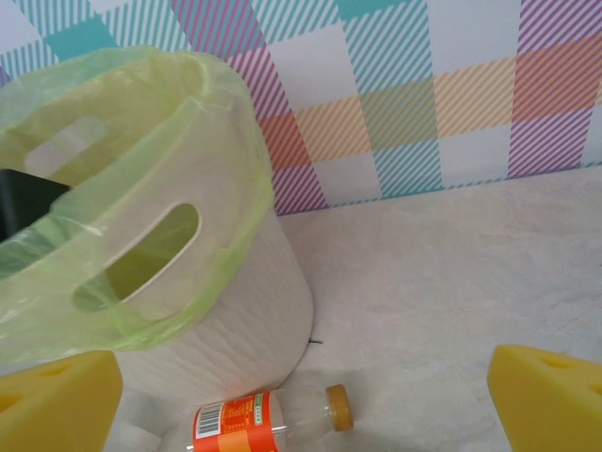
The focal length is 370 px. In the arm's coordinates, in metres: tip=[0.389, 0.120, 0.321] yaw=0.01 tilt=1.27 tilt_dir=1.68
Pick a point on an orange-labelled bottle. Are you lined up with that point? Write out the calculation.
Orange-labelled bottle: pixel (273, 420)
Going straight down, the gripper lands: below the image
Offset right in the image ≈ -0.107 m
Offset up in the image ≈ 0.077 m
Image right, in the arm's axes = (cos(yaw), sin(yaw)) = (cos(0.01), sin(0.01)) = (1.000, 0.010)
Image up, in the arm's axes = (-sin(yaw), cos(yaw)) = (-0.010, 1.000)
Move = offset right * image right + offset up * image up = -0.107 * (1.000, 0.010) + 0.077 * (-0.010, 1.000) = (-0.108, 0.076) m
Target = tip + move = (0.389, 0.120) + (-0.108, 0.076) = (0.281, 0.196) m
Length of the move = sqrt((-0.108)^2 + 0.076^2) = 0.132 m
Lined up (within 0.02 m)? 0.132 >= 0.02, so no
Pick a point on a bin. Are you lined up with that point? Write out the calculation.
Bin: pixel (206, 311)
Going straight down, the gripper lands: below the image
Offset right in the image ≈ -0.100 m
Offset up in the image ≈ 0.099 m
Image right, in the arm's axes = (cos(yaw), sin(yaw)) = (cos(0.01), sin(0.01)) = (1.000, 0.010)
Image up, in the arm's axes = (-sin(yaw), cos(yaw)) = (-0.010, 1.000)
Move = offset right * image right + offset up * image up = -0.100 * (1.000, 0.010) + 0.099 * (-0.010, 1.000) = (-0.101, 0.098) m
Target = tip + move = (0.389, 0.120) + (-0.101, 0.098) = (0.288, 0.218) m
Length of the move = sqrt((-0.101)^2 + 0.098^2) = 0.141 m
Lined up (within 0.02 m)? 0.141 >= 0.02, so no
